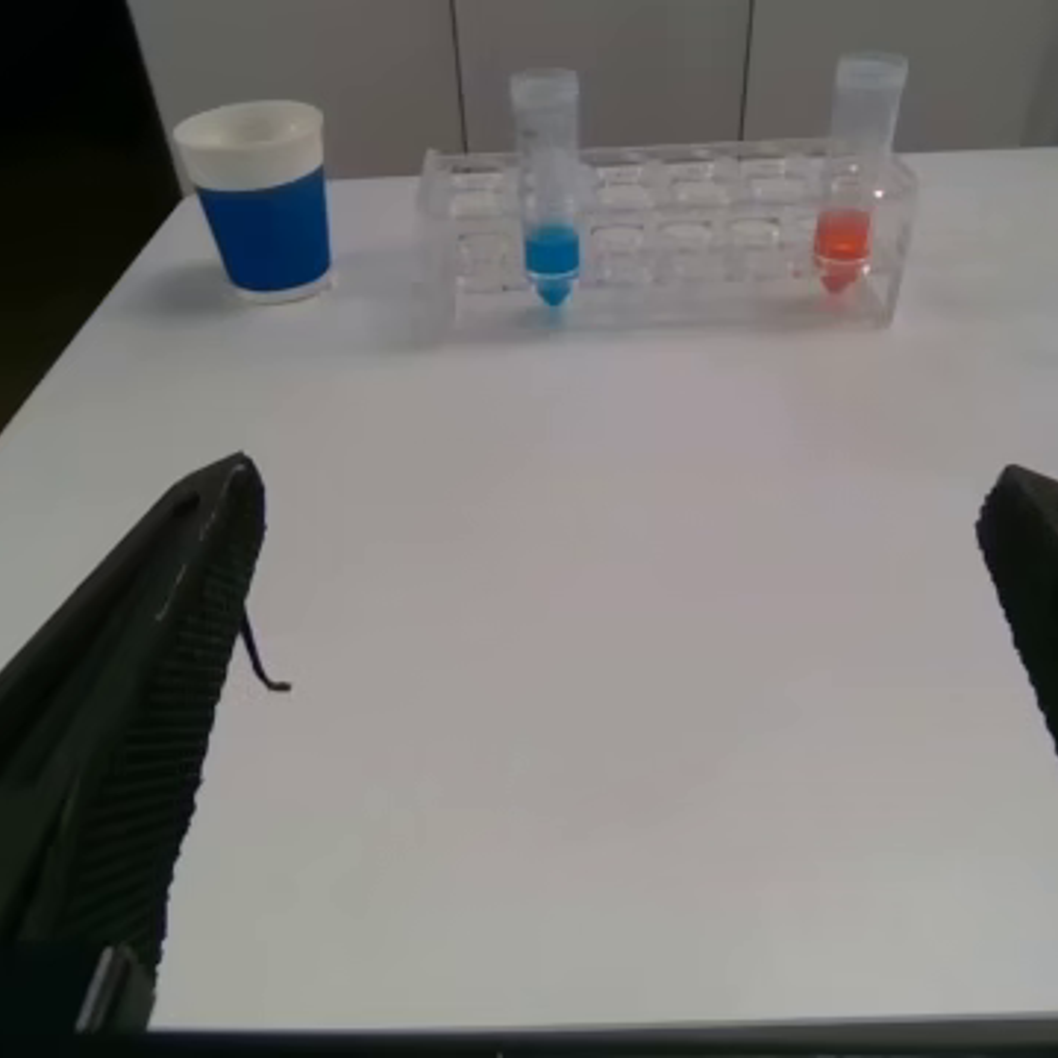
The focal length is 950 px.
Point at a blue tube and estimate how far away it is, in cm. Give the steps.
Position in the image: (551, 201)
Edges: (542, 71), (554, 305)
Apparent size = √((554 − 542)² + (305 − 71)²) = 234 px
True size ≈ 11.0 cm
Depth = focal length × true size / apparent size = 950 × 11.0 / 234 = 44.7 cm
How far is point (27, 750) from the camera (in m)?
0.075
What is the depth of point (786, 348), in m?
0.474
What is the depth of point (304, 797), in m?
0.291
